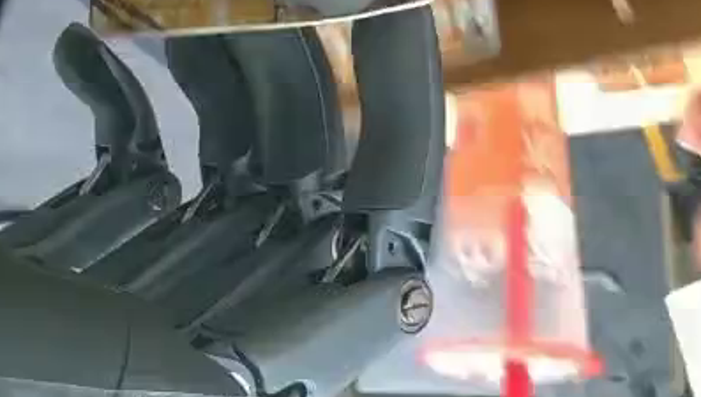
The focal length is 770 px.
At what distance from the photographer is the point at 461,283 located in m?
0.393

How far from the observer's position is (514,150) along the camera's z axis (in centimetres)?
40.3

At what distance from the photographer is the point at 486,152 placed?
0.408 meters

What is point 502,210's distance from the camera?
397 mm

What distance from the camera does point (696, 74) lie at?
45.1 cm

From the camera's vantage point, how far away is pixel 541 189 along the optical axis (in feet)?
1.313

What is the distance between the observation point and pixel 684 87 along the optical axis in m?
0.467
